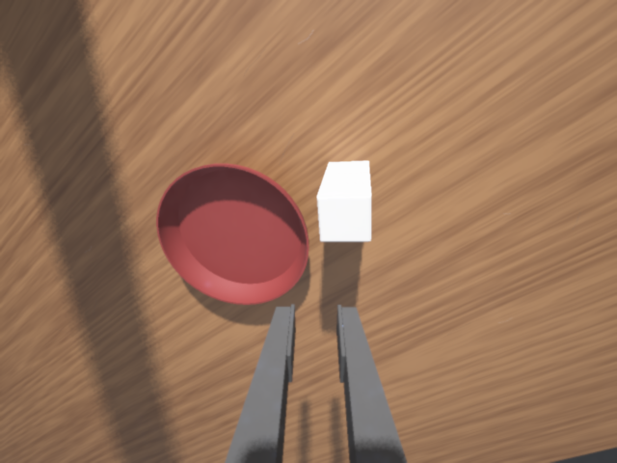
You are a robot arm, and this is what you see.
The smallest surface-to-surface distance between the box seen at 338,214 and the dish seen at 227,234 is 1.7 centimetres.
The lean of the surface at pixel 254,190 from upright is 90°.
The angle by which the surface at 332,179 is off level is 90°.
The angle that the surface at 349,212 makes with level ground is 0°.
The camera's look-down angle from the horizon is 62°.
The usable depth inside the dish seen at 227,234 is 1.5 centimetres.
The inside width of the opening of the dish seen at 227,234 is 10.1 centimetres.
